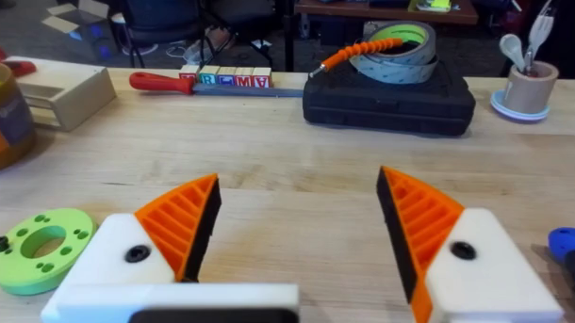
Which is farther from the spot the photo was taken from, pixel (x=59, y=101) or pixel (x=98, y=20)? -> pixel (x=98, y=20)
camera to pixel (x=362, y=302) distance pls -> 29.9 centimetres
Camera distance of pixel (x=155, y=35)? -> 206.0 centimetres
Is pixel (x=111, y=73) less than 100 centimetres away from where the picture was taken? Reply YES or NO. -> YES
